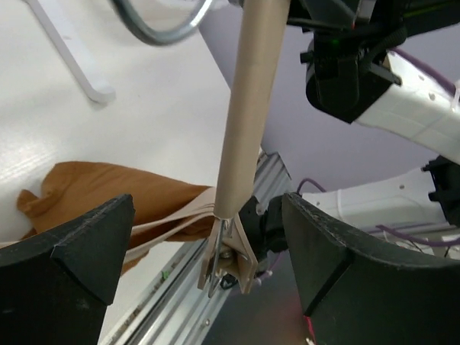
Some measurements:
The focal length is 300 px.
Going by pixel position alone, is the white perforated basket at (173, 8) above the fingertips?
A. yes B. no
A.
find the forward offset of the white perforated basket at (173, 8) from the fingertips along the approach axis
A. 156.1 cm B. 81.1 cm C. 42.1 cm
C.
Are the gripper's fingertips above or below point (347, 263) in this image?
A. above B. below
A.
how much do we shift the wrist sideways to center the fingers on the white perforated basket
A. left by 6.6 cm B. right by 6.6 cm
A.
